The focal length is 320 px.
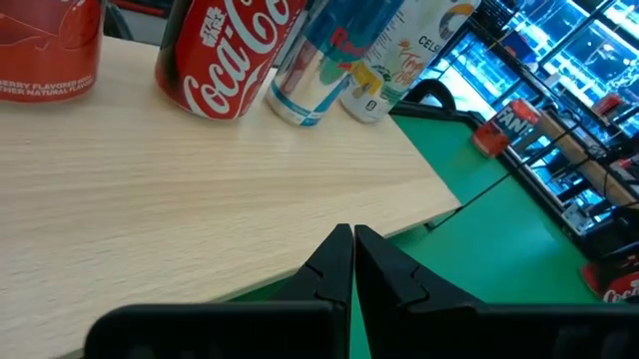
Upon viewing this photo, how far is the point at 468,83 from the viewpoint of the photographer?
326.4cm

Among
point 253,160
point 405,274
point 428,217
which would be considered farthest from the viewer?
point 428,217

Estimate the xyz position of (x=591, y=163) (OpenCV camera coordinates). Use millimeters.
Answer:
(1522, -112, 1805)

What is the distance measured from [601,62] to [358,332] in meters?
3.604

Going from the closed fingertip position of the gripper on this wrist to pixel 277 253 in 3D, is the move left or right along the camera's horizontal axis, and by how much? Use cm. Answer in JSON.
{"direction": "left", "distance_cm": 3.5}

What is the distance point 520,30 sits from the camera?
9.891 ft

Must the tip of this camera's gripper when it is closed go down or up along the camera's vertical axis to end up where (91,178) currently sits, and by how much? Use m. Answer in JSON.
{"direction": "up", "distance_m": 0.021}

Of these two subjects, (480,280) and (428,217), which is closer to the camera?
(428,217)

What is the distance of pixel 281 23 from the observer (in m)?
0.177

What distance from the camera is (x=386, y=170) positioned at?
1.051 feet

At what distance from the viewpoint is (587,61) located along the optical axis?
109.22 inches

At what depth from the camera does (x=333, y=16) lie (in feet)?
0.706

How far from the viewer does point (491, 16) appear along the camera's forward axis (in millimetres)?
3065

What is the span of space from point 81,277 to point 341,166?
19.7 cm

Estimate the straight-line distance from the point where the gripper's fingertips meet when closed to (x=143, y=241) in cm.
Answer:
9.6

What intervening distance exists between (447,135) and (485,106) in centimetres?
295.1

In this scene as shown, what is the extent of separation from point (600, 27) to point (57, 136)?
148.25 inches

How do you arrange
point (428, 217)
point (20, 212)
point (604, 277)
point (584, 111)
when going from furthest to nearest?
point (584, 111) → point (604, 277) → point (428, 217) → point (20, 212)

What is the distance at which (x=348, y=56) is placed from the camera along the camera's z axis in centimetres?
23.4

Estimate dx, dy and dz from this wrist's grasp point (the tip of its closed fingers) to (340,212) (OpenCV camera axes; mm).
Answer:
(4, 3, 128)

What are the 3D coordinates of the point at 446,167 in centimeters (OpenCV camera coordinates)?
(20.6, -2.6, 53.3)

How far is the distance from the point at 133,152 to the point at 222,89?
6.3 centimetres

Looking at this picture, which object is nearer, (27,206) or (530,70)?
(27,206)

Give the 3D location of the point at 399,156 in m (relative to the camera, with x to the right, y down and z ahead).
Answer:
(0.086, -0.030, 0.357)

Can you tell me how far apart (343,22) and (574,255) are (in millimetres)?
645

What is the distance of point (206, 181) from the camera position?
185 mm

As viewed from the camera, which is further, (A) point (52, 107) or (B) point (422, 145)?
(B) point (422, 145)
